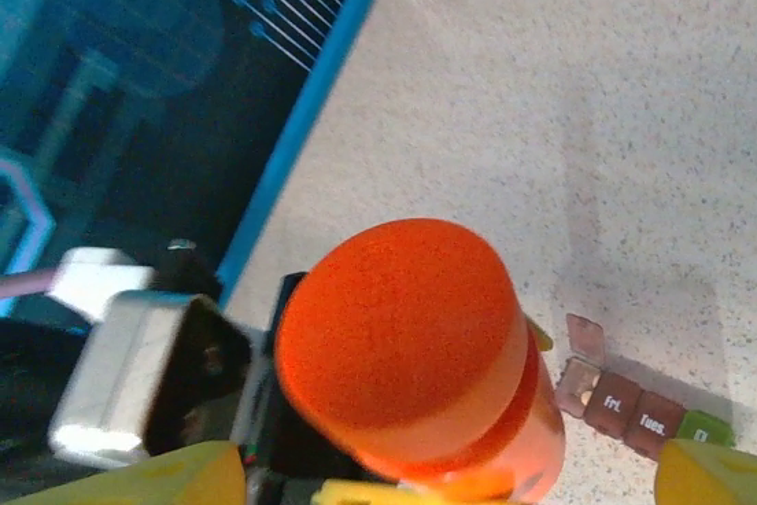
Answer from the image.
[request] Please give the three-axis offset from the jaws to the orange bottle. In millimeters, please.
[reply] Go 7 millimetres to the left, 13 millimetres up and 14 millimetres forward.
